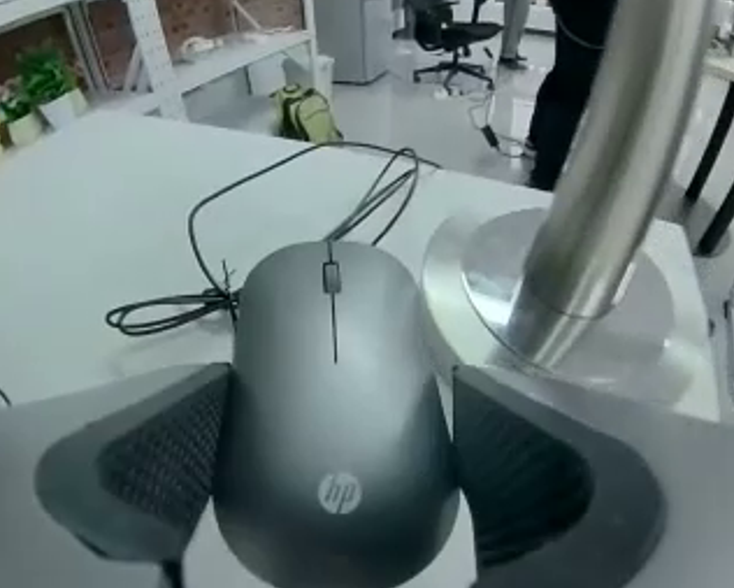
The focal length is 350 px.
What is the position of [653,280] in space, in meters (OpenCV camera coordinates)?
(0.157, 0.001, 0.169)

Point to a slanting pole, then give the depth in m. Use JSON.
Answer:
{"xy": [628, 26], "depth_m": 0.071}

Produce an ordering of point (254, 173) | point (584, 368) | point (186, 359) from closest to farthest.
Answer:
point (584, 368) < point (186, 359) < point (254, 173)

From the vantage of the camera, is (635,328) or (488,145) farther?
(488,145)

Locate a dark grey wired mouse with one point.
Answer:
(326, 410)

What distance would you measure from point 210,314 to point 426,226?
15.6cm

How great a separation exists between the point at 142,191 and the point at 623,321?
38.0 cm

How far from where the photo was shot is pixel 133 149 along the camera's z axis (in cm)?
34.7

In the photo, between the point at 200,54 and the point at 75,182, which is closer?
the point at 75,182

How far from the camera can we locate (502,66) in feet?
8.259

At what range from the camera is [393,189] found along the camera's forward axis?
0.268 meters

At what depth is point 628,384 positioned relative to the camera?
0.453 feet

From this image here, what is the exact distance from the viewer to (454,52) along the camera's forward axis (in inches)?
85.77

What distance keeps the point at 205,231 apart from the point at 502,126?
210.6 centimetres

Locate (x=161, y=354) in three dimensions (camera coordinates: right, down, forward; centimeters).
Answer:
(-11.5, 3.9, 18.9)

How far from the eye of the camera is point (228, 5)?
1.543m

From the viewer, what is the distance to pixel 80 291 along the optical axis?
21.7 centimetres

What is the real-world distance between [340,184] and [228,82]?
83.39 inches

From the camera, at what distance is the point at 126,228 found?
0.258 metres
